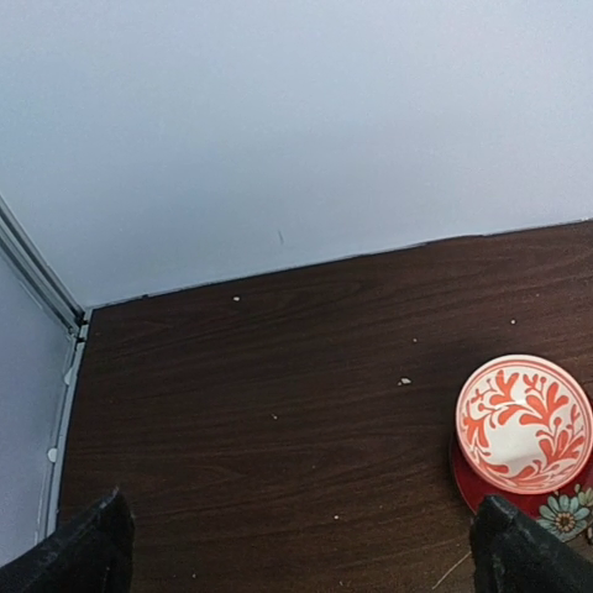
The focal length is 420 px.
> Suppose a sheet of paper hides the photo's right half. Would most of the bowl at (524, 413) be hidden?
Yes.
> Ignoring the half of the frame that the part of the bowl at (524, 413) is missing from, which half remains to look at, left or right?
Right.
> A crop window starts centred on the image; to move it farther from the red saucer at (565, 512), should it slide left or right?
Left.
